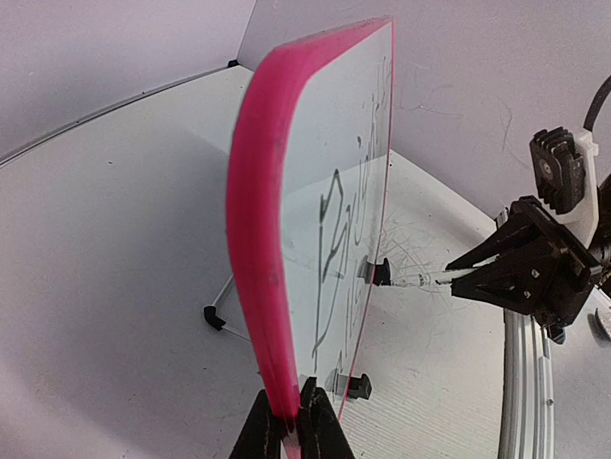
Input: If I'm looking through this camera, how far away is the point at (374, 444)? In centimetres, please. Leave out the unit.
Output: 27.5
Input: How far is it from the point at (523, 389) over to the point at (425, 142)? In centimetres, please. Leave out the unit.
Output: 53.0
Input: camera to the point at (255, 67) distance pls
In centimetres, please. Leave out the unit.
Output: 76.8
